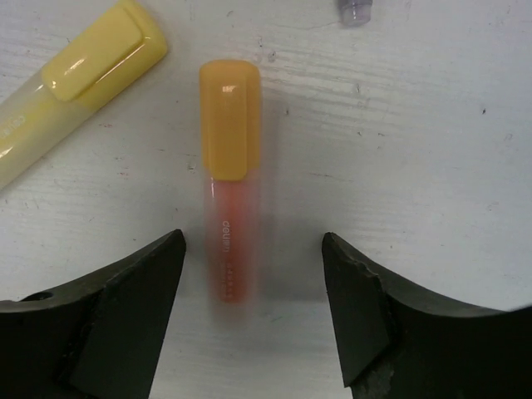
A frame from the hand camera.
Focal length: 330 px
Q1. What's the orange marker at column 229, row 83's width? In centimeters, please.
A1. My estimate is 2 centimeters.

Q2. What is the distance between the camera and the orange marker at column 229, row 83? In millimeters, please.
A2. Looks like 121 millimeters.

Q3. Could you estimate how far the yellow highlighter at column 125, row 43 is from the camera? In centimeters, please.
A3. 12 centimeters, roughly.

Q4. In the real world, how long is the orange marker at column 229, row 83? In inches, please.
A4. It comes to about 4 inches.

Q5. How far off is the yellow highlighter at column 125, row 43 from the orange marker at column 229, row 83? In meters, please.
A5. Around 0.04 meters, point to point.

